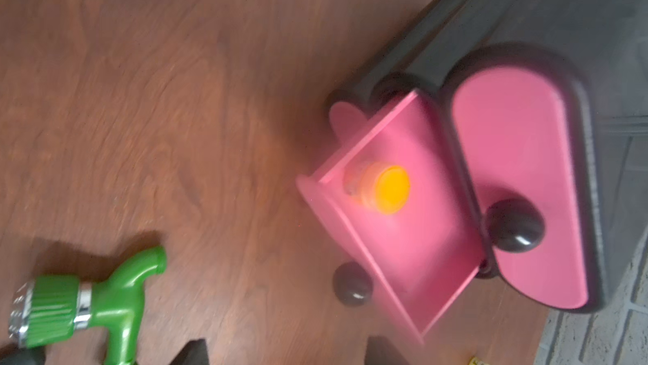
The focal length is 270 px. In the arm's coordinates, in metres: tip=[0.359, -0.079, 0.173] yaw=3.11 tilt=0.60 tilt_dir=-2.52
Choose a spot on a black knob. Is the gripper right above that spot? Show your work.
Black knob: pixel (514, 220)
Spot straight below the gripper: (201, 232)
Gap right in the picture ≈ 0.154 m
Gap up in the picture ≈ 0.025 m
Picture right, in the arm's axes = (cos(yaw), sin(yaw)) = (cos(3.11), sin(3.11)) = (-1.000, 0.032)
Picture up, in the arm's axes = (-sin(yaw), cos(yaw)) = (-0.032, -1.000)
Move = gap right × picture right + gap up × picture up = 0.154 × (-1.000, 0.032) + 0.025 × (-0.032, -1.000) = (-0.155, -0.020) m
Target = tip + move = (0.359, -0.079) + (-0.155, -0.020) = (0.204, -0.099) m
Distance to move = √((-0.155)² + (-0.020)²) = 0.156 m
Lined up (within 0.02 m)? 0.156 ≥ 0.02, so no
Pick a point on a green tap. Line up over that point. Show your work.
Green tap: pixel (62, 305)
Spot straight below the gripper: (201, 232)
Gap right in the picture ≈ -0.088 m
Gap up in the picture ≈ -0.023 m
Picture right, in the arm's axes = (cos(yaw), sin(yaw)) = (cos(3.11), sin(3.11)) = (-1.000, 0.032)
Picture up, in the arm's axes = (-sin(yaw), cos(yaw)) = (-0.032, -1.000)
Move = gap right × picture right + gap up × picture up = -0.088 × (-1.000, 0.032) + (-0.023) × (-0.032, -1.000) = (0.089, 0.020) m
Target = tip + move = (0.359, -0.079) + (0.089, 0.020) = (0.448, -0.059) m
Distance to move = √(0.089² + 0.020²) = 0.091 m
Lined up before moving (within 0.02 m)? 0.091 ≥ 0.02, so no
